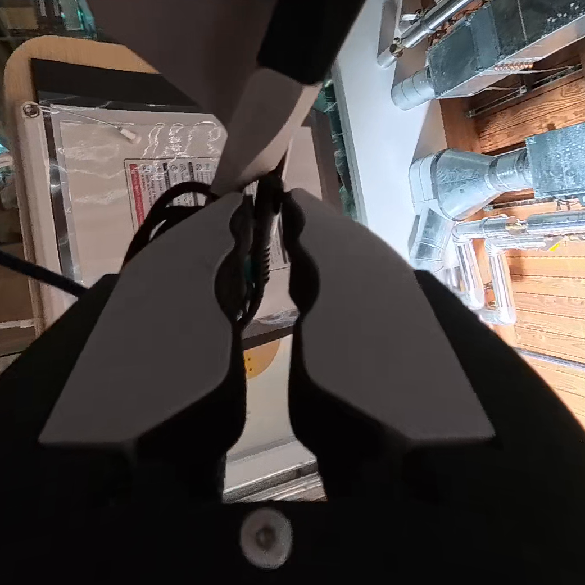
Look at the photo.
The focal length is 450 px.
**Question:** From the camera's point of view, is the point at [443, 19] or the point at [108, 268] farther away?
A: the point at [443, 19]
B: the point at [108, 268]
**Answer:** A

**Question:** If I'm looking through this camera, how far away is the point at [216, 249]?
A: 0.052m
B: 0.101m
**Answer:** B

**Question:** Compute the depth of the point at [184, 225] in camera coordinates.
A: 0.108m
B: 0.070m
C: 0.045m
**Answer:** A

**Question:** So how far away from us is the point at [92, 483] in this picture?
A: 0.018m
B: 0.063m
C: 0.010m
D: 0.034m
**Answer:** B

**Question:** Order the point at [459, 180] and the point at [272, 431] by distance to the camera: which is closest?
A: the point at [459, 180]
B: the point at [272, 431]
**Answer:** A

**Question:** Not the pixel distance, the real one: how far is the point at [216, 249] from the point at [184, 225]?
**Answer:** 0.014m

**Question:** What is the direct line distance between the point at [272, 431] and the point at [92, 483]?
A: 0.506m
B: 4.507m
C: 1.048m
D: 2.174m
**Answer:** B

